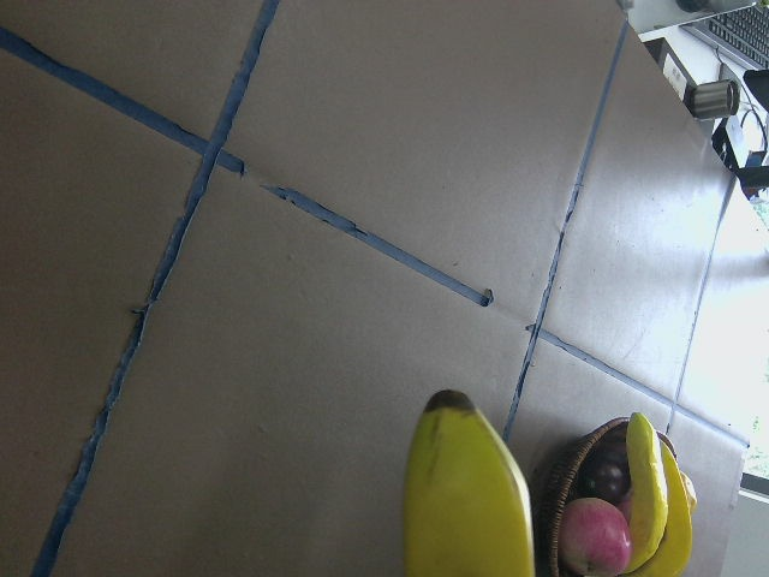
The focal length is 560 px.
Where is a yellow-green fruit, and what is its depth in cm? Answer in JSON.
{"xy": [644, 457], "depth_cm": 63.0}
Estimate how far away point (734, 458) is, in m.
1.054
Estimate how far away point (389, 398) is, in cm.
47.8
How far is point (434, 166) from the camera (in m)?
0.488
